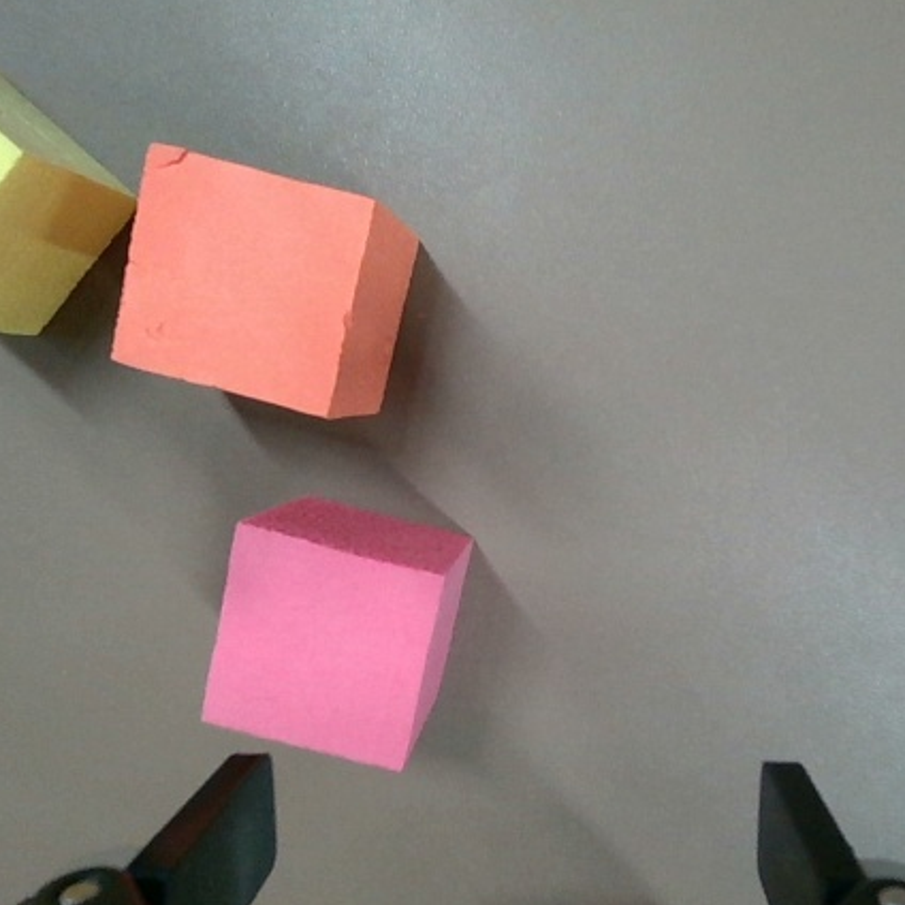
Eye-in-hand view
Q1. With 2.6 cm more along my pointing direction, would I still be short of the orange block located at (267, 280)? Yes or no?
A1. yes

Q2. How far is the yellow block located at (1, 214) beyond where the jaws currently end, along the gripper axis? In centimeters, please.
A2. 7.3 cm.

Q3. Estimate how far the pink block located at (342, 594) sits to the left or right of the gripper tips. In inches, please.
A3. Around 2.1 in to the left.

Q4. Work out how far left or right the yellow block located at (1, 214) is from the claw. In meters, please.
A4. 0.146 m to the left, approximately.

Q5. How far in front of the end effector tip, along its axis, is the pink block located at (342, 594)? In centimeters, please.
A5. Around 6.5 cm to go.

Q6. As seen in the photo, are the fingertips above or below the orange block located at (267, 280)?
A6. In the photo, the fingertips are below the orange block located at (267, 280).

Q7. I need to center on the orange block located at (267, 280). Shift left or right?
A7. Left.

